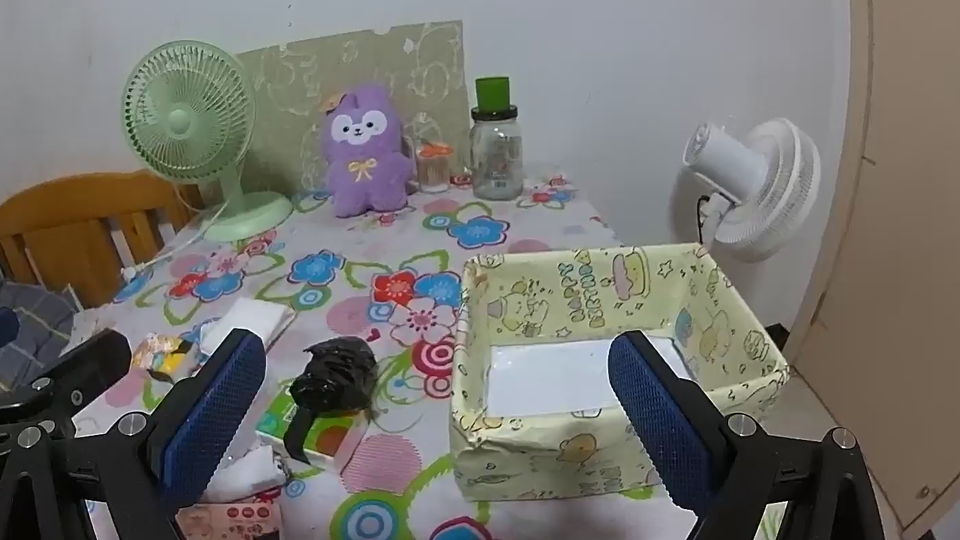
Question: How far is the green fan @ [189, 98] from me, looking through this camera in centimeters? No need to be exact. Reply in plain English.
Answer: By my estimate, the green fan @ [189, 98] is 50 centimetres from the camera.

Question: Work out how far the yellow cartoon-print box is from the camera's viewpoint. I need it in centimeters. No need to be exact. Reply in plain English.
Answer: The camera sees the yellow cartoon-print box at a depth of 31 centimetres.

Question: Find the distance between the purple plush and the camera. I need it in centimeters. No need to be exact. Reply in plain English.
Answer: In camera coordinates, the purple plush has a depth of 65 centimetres.

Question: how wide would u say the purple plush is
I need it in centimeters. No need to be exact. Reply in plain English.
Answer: The width across the purple plush works out to 12 centimetres.

